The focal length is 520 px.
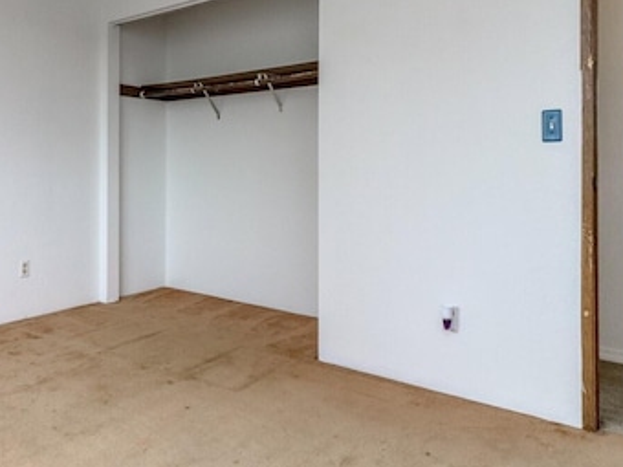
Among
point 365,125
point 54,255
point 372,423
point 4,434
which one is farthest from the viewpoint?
point 54,255

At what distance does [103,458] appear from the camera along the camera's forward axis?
6.17 ft

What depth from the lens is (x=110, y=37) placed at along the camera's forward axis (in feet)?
12.4

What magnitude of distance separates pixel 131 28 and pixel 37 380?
117 inches

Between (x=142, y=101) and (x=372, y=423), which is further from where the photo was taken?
(x=142, y=101)

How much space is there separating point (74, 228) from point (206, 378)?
5.92 ft

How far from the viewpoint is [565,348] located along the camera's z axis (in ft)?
8.13

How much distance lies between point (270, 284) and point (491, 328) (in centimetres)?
187

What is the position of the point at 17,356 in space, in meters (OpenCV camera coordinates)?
(-1.67, 0.71, 2.76)

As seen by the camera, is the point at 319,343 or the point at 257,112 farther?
the point at 257,112

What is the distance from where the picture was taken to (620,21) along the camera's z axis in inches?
126

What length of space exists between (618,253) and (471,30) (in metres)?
1.60

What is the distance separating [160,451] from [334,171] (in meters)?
1.63

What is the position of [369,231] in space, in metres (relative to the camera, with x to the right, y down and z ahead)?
(0.27, -0.02, 2.84)

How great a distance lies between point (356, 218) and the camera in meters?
2.86

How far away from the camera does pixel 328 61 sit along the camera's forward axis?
284cm

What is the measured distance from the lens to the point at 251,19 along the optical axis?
4000 mm

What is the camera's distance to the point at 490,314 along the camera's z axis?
261 cm

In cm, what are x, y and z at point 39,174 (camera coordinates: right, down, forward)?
(-196, -41, 341)

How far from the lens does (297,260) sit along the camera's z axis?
3968 millimetres

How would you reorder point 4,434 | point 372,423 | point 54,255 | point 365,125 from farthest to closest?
point 54,255, point 365,125, point 372,423, point 4,434

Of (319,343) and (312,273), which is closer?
(319,343)

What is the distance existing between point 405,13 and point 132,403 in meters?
2.28
